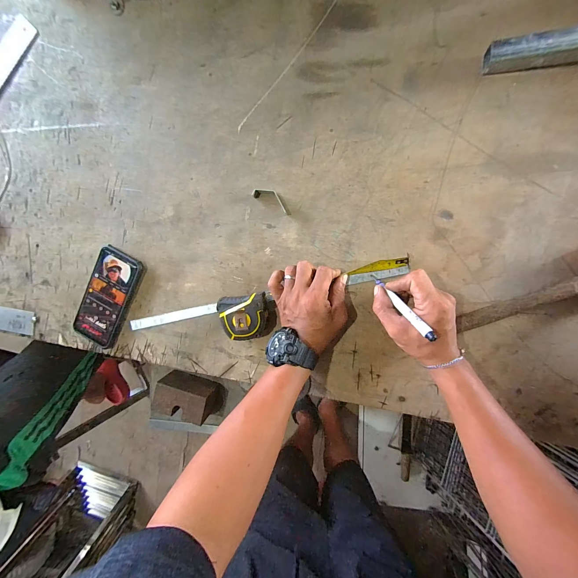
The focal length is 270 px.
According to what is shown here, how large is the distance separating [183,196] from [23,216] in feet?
1.019

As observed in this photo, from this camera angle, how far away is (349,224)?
15.60 inches

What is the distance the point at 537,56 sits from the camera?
32.7cm

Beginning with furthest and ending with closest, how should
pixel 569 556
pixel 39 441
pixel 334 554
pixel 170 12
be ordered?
pixel 39 441, pixel 334 554, pixel 170 12, pixel 569 556

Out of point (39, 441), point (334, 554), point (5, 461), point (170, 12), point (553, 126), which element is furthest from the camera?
point (39, 441)

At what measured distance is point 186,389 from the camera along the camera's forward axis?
529 mm

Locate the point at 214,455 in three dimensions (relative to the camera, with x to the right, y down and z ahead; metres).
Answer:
(-0.076, 0.171, 0.274)

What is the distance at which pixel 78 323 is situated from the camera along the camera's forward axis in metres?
0.471

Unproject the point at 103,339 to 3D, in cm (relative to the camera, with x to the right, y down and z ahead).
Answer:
(-32.6, 8.9, 46.8)

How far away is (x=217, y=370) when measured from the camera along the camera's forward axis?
0.447 meters

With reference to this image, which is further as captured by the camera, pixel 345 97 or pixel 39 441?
pixel 39 441

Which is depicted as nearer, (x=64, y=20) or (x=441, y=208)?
(x=441, y=208)

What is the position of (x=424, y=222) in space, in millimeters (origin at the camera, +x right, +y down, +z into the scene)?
(194, -95, 380)

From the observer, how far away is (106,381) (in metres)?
1.040

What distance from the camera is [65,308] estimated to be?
0.480 meters

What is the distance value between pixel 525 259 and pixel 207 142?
0.494 metres

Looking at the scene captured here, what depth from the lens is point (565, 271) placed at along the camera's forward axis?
0.354 meters

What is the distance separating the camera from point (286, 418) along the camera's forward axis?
0.326 metres

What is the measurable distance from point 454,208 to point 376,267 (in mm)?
134

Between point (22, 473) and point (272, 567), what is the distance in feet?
1.896

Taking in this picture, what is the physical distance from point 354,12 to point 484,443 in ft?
1.903

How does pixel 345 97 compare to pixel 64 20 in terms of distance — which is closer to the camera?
pixel 345 97

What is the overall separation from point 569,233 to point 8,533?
44.74 inches
